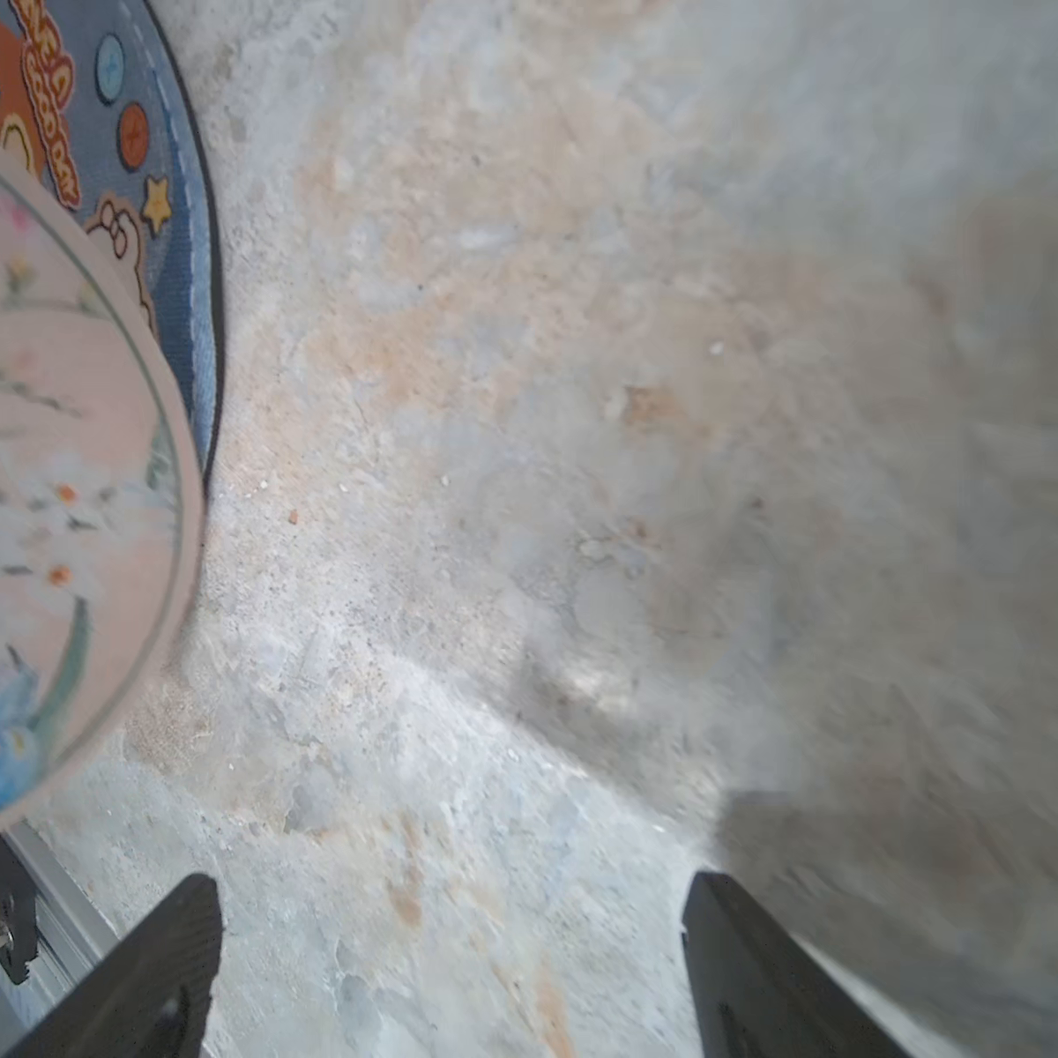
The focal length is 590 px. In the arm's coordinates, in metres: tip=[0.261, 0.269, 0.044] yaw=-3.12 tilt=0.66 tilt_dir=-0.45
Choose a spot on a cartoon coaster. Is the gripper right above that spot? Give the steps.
Cartoon coaster: pixel (56, 71)
Going straight down, the gripper lands at: (545, 795)
Offset right in the picture ≈ -0.155 m
Offset up in the picture ≈ 0.160 m
Picture right, in the arm's axes = (cos(yaw), sin(yaw)) = (cos(-3.12), sin(-3.12)) = (-1.000, -0.022)
Picture up, in the arm's axes = (-sin(yaw), cos(yaw)) = (0.022, -1.000)
Move = offset right * picture right + offset up * picture up = -0.155 * (-1.000, -0.022) + 0.160 * (0.022, -1.000) = (0.159, -0.157) m
Goal = tip + move = (0.261, 0.269) + (0.159, -0.157) = (0.420, 0.112) m
Distance to move = sqrt(0.159^2 + (-0.157)^2) = 0.223 m
Lined up (within 0.02 m)? 0.223 >= 0.02, so no
